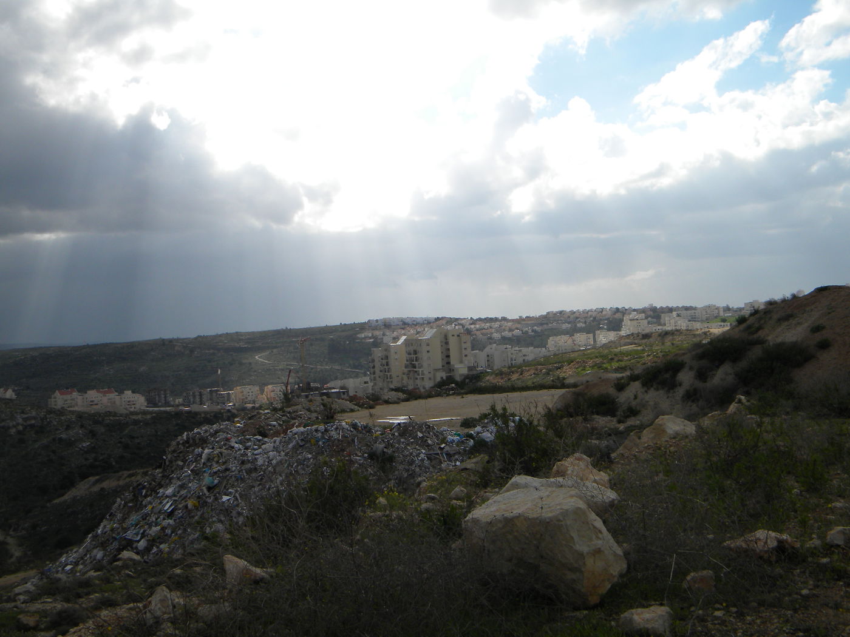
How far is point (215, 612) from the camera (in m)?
6.33
